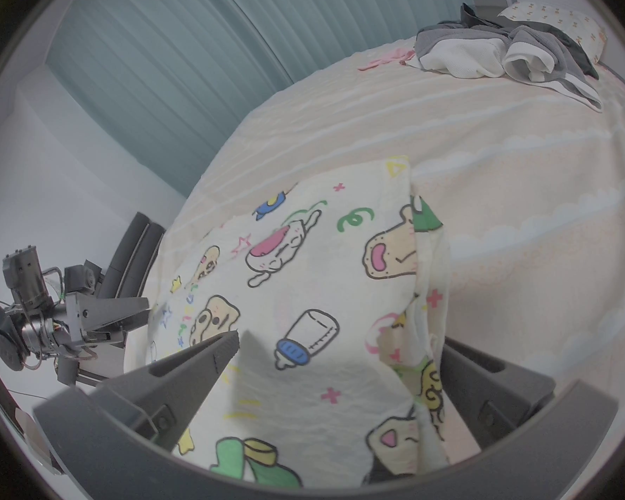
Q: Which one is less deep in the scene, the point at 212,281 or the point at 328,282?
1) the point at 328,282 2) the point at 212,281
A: 1)
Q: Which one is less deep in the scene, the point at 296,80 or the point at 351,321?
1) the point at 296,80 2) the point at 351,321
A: 2)
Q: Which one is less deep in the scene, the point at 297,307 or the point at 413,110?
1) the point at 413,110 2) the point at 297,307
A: 2)
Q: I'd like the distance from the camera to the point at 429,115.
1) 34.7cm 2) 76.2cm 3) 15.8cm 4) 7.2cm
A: 3)
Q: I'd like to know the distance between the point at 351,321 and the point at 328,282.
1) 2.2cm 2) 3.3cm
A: 1)
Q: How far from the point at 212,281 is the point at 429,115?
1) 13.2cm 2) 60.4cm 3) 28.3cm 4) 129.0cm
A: 3)
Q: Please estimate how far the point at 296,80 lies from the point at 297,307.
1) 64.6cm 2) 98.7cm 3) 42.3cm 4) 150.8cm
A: 4)
